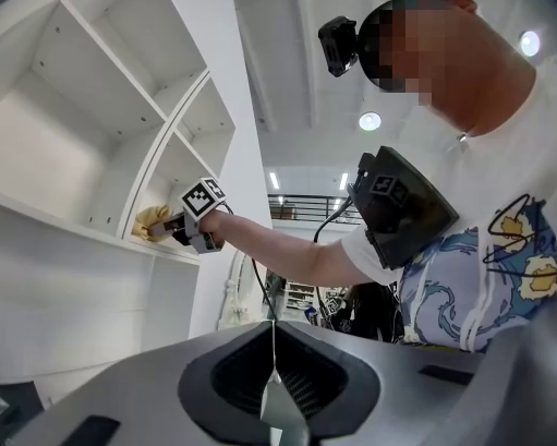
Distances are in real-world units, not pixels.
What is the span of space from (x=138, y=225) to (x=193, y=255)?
203mm

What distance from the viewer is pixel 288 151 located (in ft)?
15.93

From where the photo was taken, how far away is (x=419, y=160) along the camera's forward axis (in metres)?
3.91

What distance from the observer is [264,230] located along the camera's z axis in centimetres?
37.9

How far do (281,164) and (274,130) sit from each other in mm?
1040

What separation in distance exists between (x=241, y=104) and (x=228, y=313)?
174.5 centimetres

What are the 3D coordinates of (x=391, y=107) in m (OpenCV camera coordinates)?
(2.844, -3.001, 3.313)

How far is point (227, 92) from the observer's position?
1.00 m

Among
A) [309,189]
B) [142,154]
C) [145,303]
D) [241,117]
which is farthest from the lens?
[309,189]

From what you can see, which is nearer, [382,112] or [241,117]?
[241,117]

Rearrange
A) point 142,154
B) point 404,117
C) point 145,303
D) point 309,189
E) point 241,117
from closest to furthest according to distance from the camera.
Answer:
point 142,154 < point 145,303 < point 241,117 < point 404,117 < point 309,189

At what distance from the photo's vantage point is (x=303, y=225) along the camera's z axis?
14.899ft

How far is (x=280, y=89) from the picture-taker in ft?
12.15

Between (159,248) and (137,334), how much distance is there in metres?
0.45

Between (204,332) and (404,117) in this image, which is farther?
(404,117)

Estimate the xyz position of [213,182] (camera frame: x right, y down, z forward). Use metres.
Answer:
(-0.148, -0.094, 0.360)

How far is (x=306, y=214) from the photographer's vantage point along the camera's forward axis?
16.076 feet

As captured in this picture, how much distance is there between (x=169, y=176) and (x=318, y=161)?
4902 mm

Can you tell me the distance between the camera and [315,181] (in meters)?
5.33

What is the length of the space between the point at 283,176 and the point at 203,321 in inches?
200.31

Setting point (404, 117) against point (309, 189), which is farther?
point (309, 189)

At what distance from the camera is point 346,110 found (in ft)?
12.43

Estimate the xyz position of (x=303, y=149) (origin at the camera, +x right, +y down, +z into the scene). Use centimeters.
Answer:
(74.4, -219.3, 475.4)
